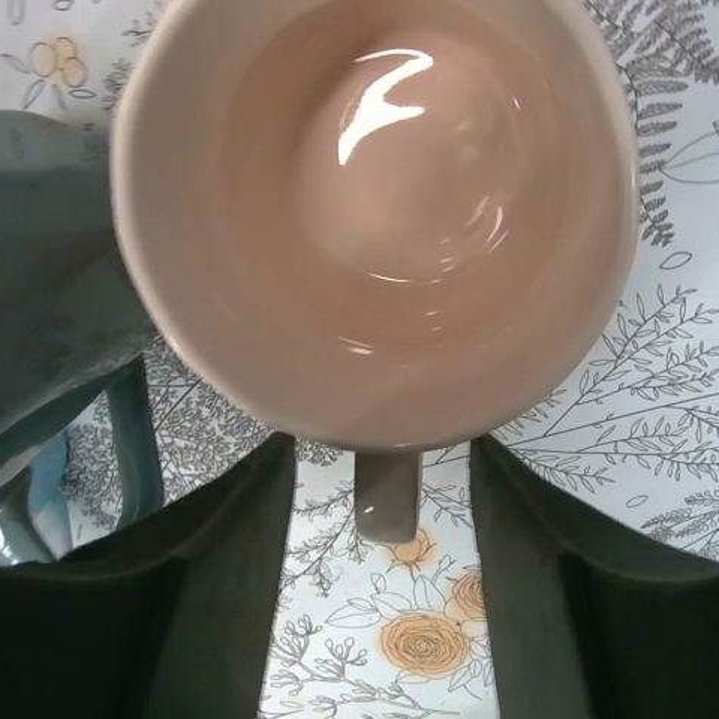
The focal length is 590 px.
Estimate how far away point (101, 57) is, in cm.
17.4
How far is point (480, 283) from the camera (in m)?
0.129
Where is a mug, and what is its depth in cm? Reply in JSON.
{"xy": [277, 336], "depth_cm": 11.5}
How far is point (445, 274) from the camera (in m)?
0.139
